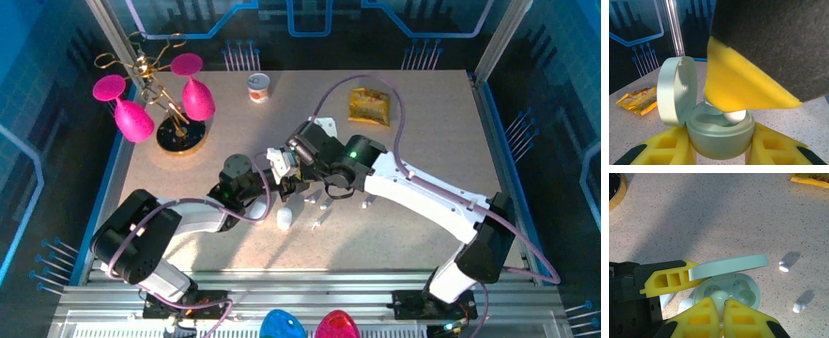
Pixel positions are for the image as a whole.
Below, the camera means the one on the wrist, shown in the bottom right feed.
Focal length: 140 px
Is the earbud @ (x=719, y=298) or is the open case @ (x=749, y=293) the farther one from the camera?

the open case

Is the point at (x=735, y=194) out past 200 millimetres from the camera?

yes

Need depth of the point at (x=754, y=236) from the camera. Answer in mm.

around 320 millimetres

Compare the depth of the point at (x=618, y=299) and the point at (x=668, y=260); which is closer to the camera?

the point at (x=618, y=299)

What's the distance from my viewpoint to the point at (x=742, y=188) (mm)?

around 349 millimetres

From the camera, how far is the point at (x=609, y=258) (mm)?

around 352 millimetres

